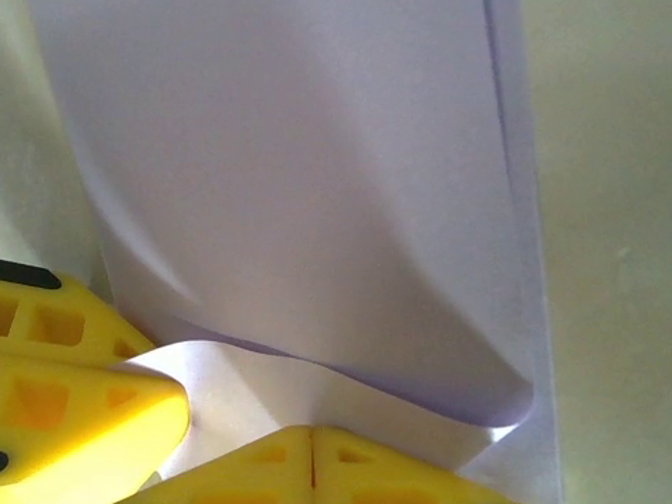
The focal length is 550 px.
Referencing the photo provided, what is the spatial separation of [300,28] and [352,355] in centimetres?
4.6

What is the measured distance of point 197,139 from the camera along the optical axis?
8.9cm

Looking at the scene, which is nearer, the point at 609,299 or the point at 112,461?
the point at 609,299

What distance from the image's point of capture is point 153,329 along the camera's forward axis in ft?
0.387

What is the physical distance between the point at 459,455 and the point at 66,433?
2.59 inches

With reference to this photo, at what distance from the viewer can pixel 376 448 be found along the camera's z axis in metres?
0.081

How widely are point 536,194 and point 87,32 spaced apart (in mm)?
88

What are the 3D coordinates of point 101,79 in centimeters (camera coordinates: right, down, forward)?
(-4.5, -3.3, 10.3)

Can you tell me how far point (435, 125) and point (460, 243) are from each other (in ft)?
0.045

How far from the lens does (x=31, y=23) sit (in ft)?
0.374

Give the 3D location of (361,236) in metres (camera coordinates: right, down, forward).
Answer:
(0.003, -0.002, 0.073)

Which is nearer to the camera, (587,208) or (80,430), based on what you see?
(587,208)

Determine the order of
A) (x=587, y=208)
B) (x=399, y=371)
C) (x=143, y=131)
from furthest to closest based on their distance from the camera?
(x=143, y=131) > (x=399, y=371) > (x=587, y=208)

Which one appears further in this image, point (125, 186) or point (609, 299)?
point (125, 186)

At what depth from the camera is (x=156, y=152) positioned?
97 millimetres

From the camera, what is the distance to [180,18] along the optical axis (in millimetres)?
84

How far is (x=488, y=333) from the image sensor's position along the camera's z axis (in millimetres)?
66

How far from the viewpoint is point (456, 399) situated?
0.072 metres

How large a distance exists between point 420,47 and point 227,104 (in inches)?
1.30

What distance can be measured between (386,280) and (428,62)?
0.027 m

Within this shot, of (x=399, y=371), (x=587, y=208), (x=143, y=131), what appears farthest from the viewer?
(x=143, y=131)

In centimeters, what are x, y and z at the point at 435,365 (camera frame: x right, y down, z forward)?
(1.3, 1.5, 7.2)

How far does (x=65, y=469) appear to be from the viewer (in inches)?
3.55
